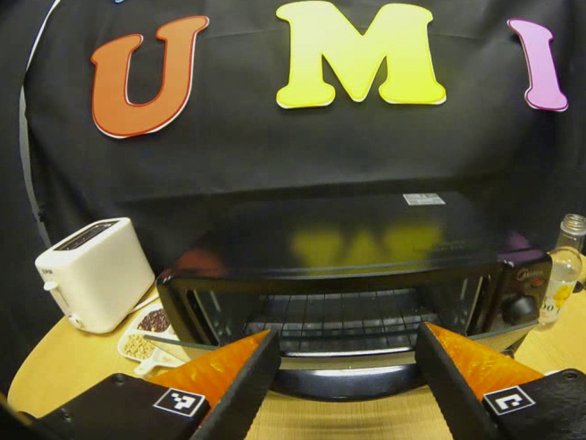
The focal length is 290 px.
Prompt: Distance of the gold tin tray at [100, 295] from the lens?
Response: I don't see the gold tin tray anywhere in the frame.

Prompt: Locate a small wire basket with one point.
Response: I don't see any small wire basket in this image.

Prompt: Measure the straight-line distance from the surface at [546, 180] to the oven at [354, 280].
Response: Just about 659 millimetres.

